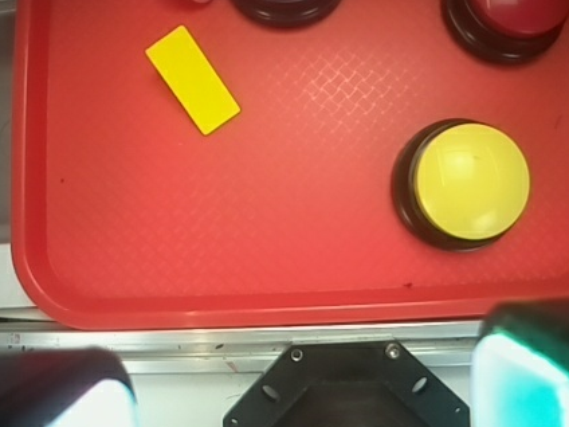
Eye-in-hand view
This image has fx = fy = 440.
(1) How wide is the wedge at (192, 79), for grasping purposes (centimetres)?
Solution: about 3.1 centimetres
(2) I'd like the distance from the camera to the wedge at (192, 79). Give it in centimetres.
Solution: about 28.4 centimetres
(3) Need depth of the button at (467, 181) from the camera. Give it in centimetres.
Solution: about 26.1 centimetres
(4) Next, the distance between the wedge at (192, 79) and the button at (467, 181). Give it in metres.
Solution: about 0.183 metres
